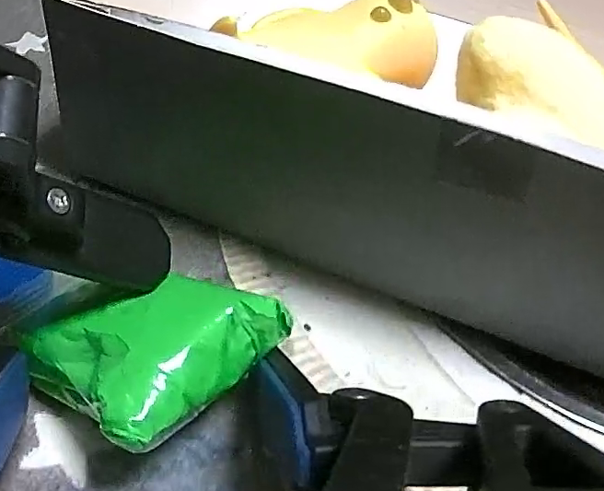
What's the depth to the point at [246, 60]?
16.3 cm

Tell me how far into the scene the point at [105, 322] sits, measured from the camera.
14.2 cm

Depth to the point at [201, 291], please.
14.7 cm

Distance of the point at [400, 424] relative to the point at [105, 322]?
7.4 cm

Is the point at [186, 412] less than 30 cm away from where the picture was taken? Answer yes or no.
yes

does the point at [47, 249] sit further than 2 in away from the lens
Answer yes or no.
yes

